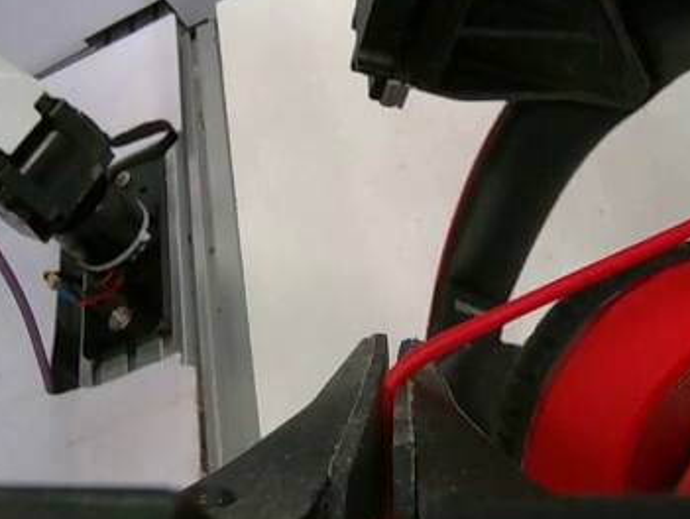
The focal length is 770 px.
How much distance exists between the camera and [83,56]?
0.852 m

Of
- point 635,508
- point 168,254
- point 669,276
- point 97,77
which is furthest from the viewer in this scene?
point 97,77

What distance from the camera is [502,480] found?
0.263 ft

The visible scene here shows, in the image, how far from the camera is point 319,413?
0.341ft

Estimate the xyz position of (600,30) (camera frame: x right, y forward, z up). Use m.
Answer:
(0.077, 0.226, 0.069)

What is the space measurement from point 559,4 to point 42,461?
473 mm

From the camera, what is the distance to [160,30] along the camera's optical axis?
0.808 m

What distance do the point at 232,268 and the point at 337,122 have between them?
0.143 metres

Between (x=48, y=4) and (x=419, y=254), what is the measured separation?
0.529 metres

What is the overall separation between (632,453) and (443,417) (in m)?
0.070

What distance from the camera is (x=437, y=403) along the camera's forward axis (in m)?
0.107

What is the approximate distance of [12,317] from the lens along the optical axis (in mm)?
653

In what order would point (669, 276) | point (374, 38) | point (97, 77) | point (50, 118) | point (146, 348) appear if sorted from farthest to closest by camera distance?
1. point (97, 77)
2. point (146, 348)
3. point (50, 118)
4. point (374, 38)
5. point (669, 276)

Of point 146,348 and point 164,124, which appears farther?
point 164,124

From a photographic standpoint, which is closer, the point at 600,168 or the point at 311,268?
the point at 600,168

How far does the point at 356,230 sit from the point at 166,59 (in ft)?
1.119

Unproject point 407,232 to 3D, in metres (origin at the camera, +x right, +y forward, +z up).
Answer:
(0.043, 0.520, 0.018)

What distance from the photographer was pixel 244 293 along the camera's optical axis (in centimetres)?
55.7

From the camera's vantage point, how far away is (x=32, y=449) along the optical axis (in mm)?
559

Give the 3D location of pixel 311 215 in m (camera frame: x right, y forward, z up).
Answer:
(-0.023, 0.569, 0.032)

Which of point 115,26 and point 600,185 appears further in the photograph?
point 115,26

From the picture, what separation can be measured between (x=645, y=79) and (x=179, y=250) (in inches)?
17.03

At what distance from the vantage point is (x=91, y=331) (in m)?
0.593
